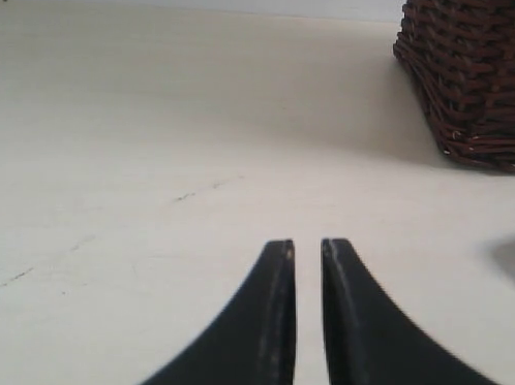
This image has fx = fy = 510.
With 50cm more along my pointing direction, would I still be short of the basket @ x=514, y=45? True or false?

False.

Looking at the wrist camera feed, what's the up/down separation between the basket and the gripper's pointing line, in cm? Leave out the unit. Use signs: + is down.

-1.0

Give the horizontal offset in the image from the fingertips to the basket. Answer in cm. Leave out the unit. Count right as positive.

14.4

